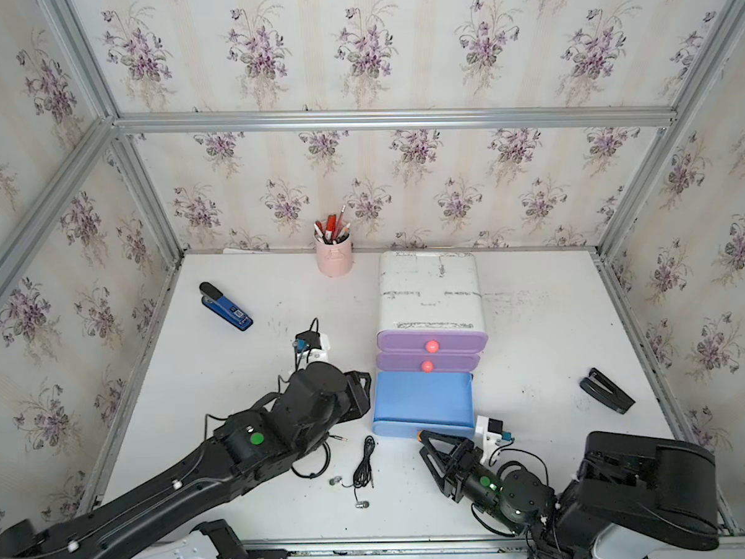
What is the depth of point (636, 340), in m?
1.087
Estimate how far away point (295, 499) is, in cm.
82.8
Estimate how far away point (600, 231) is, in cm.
124.0
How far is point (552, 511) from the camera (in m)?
0.615
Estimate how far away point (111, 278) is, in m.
0.956
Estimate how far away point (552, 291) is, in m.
1.152
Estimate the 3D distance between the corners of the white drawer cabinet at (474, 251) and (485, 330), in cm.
17.9
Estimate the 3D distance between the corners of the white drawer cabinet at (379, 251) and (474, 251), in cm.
18.9
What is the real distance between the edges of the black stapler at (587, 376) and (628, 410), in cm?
9.7
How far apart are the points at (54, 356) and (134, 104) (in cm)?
52.9
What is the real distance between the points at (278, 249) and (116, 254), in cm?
39.7
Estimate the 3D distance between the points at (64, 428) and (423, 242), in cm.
91.5
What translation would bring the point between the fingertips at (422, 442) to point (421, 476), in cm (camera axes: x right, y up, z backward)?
0.4, -8.2, -5.6
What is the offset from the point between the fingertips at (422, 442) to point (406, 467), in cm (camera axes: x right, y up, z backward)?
-2.3, -7.1, -7.2
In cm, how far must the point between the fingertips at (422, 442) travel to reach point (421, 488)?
11.1
